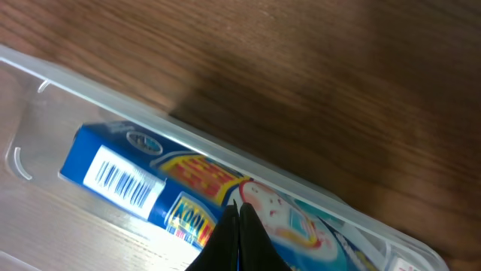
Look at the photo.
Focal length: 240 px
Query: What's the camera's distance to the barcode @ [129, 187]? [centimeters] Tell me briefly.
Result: The estimated depth of the barcode @ [129, 187] from the camera is 11.2 cm.
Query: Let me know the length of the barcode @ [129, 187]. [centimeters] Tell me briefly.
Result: The estimate for the length of the barcode @ [129, 187] is 3.4 cm.
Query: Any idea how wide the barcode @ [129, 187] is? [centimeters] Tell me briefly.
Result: For the barcode @ [129, 187], the width is 1.9 cm.
